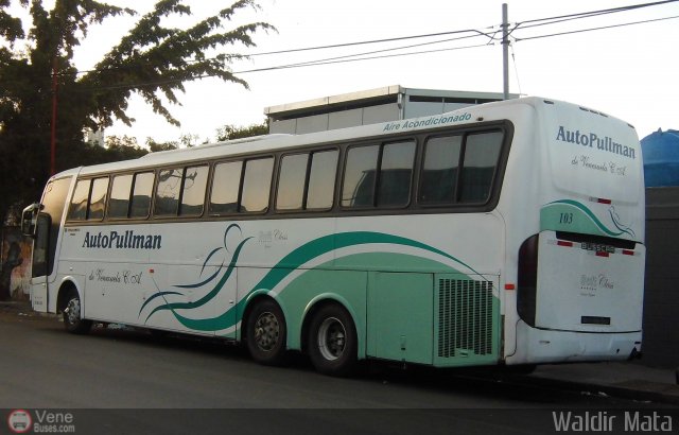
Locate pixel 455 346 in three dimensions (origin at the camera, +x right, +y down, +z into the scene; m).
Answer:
(1.46, 1.62, 10.14)

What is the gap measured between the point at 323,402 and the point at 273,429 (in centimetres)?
166

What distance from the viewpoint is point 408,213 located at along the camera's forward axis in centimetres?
1095

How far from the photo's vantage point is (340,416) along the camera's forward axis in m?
8.65

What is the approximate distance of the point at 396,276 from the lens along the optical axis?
1107 cm

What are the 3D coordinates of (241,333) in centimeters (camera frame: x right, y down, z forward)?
(-165, 196, 1364)

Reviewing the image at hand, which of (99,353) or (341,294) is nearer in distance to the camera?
(341,294)

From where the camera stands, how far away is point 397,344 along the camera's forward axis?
35.8 ft

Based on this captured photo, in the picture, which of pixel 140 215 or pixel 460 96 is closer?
pixel 140 215

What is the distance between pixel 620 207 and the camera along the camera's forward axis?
1082 cm

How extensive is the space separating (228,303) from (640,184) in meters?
6.91

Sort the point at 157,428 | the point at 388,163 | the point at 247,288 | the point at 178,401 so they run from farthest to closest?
1. the point at 247,288
2. the point at 388,163
3. the point at 178,401
4. the point at 157,428

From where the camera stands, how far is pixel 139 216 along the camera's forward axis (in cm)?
1602

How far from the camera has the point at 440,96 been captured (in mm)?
32469

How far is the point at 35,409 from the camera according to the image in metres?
8.70

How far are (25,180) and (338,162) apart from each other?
16148mm

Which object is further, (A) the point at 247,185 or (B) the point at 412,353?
(A) the point at 247,185

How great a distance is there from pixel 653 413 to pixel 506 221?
2917mm

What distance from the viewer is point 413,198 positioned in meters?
11.0

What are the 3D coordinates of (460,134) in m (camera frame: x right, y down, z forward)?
(1.58, -1.08, 10.53)

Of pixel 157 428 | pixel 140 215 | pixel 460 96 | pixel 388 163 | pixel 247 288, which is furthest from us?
pixel 460 96

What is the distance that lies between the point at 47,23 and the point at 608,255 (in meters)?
19.4

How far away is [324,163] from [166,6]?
14572mm
